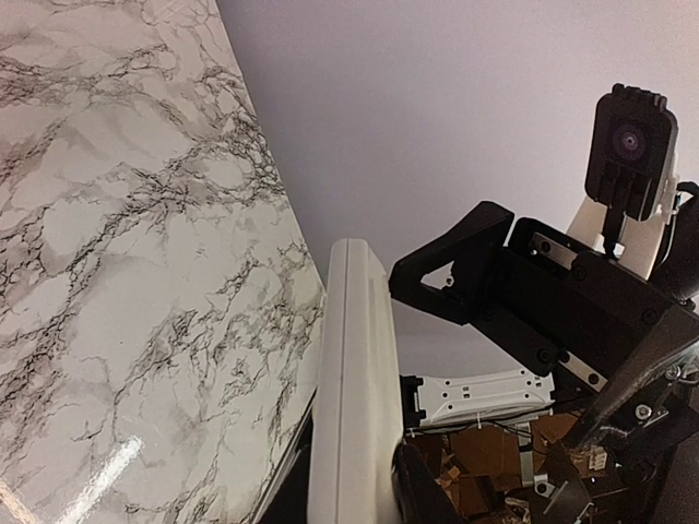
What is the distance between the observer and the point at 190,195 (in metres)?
0.381

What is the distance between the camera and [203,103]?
16.88 inches

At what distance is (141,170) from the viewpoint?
314 mm

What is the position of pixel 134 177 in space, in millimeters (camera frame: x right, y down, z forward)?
(-214, -89, 306)

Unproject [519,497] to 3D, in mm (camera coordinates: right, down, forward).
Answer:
(1374, 1918, 2494)

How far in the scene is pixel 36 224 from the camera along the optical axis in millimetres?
201

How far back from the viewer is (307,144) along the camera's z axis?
0.606 meters

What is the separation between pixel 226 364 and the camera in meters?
0.373

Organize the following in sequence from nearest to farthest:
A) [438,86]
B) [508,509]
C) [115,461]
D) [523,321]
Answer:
1. [523,321]
2. [115,461]
3. [438,86]
4. [508,509]

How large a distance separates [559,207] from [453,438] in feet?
6.787

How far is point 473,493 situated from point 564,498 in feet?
7.481

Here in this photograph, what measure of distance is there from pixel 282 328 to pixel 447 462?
1.903 metres

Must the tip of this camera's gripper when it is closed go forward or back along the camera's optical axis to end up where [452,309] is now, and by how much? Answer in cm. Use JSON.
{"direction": "forward", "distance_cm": 8.7}

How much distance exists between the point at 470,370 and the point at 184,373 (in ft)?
1.978

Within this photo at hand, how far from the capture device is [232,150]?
47.5 centimetres

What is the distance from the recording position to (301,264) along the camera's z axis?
59.9 cm

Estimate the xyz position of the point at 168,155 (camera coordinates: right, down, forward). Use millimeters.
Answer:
(-206, -125, 356)

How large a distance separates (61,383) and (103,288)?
3.40 inches

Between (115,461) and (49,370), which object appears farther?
(115,461)

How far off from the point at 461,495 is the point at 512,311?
2917 mm

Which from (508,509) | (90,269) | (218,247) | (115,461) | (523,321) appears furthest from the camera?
(508,509)

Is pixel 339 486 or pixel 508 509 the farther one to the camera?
pixel 508 509

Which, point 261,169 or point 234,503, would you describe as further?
point 261,169

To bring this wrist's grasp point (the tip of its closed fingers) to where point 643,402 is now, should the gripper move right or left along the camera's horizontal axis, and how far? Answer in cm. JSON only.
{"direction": "right", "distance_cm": 11.5}

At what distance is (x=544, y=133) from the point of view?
20.37 inches

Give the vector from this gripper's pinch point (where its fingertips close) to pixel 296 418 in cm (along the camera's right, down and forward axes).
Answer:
(-8.2, 14.9, 37.5)

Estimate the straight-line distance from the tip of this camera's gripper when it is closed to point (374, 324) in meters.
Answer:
0.039
